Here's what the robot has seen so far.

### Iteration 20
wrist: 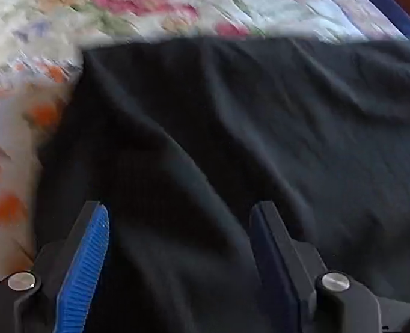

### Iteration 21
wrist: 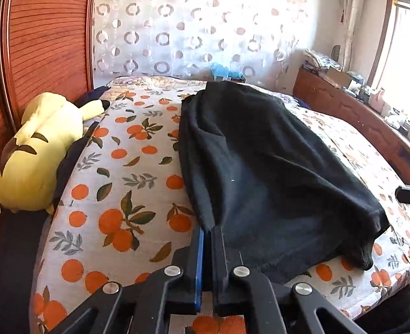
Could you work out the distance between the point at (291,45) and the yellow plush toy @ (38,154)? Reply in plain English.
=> Roughly 235 centimetres in a straight line.
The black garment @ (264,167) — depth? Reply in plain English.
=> I'd say 22 centimetres.
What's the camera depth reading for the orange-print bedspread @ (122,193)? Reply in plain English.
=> The camera is 19 centimetres from the orange-print bedspread @ (122,193).
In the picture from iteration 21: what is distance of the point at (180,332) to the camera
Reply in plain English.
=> I'd estimate 10 centimetres.
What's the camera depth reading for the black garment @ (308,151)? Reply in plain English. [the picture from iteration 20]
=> Roughly 23 centimetres from the viewpoint.
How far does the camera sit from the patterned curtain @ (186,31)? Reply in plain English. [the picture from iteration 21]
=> The patterned curtain @ (186,31) sits about 166 centimetres away.
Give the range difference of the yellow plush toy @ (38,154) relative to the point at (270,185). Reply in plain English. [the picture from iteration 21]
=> It's 14 centimetres deeper.
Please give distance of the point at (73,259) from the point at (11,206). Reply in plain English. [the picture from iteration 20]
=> They're about 13 centimetres apart.
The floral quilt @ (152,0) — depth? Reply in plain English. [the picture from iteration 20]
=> About 82 centimetres.
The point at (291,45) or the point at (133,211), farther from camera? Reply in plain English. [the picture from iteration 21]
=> It's the point at (291,45).
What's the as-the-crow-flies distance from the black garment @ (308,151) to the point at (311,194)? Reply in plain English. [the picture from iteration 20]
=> About 3 centimetres apart.
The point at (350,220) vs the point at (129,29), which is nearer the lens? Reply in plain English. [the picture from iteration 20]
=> I'd say the point at (350,220).
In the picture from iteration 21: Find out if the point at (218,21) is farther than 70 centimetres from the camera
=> Yes.
